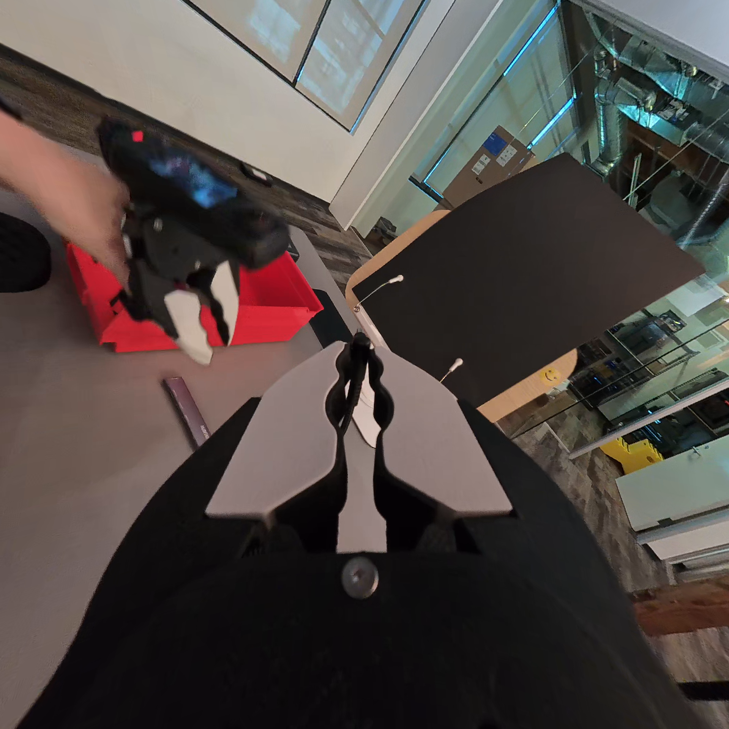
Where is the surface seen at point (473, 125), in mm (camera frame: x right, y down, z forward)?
(1363, -2984, 3818)

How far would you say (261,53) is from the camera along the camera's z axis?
228.4cm

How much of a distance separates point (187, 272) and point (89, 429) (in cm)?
20.9

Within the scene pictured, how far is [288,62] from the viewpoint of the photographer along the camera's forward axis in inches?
94.78

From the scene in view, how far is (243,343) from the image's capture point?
1.659 feet

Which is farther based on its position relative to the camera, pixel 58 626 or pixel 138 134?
pixel 58 626

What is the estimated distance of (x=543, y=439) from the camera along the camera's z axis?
3.27 metres

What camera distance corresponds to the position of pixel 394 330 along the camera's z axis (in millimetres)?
503

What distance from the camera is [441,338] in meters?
0.47

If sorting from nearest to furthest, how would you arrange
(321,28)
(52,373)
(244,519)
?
(244,519), (52,373), (321,28)

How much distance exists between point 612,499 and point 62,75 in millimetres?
5892

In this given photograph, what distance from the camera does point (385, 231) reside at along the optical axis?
13.516 feet

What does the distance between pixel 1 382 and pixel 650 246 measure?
2.617 ft

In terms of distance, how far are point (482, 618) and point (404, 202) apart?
4748mm

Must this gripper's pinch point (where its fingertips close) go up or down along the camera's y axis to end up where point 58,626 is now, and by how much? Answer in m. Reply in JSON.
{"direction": "down", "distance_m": 0.201}

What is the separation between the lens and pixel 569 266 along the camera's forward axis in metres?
0.45

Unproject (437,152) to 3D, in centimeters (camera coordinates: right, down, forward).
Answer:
(93.1, -269.6, 389.6)

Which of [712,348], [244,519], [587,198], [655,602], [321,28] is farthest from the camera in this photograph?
[712,348]

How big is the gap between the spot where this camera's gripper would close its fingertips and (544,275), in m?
0.42

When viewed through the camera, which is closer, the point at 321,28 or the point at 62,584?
the point at 62,584

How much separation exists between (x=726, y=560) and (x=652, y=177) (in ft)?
17.66

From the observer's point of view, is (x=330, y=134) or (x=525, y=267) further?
(x=330, y=134)

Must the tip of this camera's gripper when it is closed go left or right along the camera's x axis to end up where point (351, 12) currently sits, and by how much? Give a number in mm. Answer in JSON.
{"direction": "left", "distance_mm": 100}

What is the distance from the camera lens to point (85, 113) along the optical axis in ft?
6.04

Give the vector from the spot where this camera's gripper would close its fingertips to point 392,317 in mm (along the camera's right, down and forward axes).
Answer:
(47, -71, 363)

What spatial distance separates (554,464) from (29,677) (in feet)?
11.79

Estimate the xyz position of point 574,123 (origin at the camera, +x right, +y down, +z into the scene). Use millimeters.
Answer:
(3225, -3691, 4693)
